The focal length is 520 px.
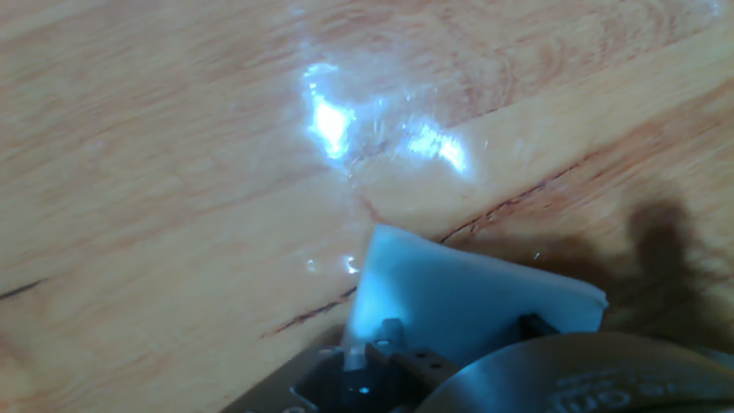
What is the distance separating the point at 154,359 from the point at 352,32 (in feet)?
0.556

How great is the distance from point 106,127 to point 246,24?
76mm

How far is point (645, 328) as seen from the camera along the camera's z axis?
23.2 centimetres

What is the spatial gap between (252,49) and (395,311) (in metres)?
0.128

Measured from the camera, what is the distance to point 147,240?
0.757 ft

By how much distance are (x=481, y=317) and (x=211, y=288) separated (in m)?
0.120

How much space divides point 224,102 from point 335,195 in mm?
63

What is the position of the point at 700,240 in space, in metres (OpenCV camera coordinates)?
(0.144, 0.014, 0.230)

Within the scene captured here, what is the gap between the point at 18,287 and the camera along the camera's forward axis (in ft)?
0.761

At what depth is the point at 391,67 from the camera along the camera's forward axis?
0.227 metres

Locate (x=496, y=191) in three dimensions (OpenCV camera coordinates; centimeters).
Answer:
(5.4, -0.8, 22.9)

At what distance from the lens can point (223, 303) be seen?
232 millimetres

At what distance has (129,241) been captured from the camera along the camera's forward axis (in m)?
0.231

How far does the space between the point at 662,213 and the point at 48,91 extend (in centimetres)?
27.4

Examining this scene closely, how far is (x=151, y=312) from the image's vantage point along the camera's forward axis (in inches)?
9.15

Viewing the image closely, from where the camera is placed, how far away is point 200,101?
0.747ft

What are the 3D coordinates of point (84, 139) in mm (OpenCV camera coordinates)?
(-127, -30, 229)

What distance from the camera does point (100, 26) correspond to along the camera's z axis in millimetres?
226
